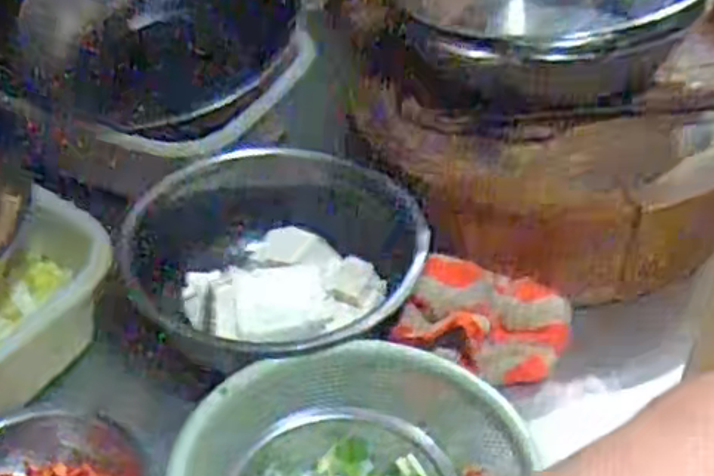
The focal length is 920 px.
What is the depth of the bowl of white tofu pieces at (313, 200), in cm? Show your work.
Endpoints: (116, 250), (429, 250)
True span ~ 26.2 cm
Span in pixels = 429 - 116 = 313 px
Depth = focal length * true span / span in pixels = 920 * 26.2 / 313 = 77.0 cm
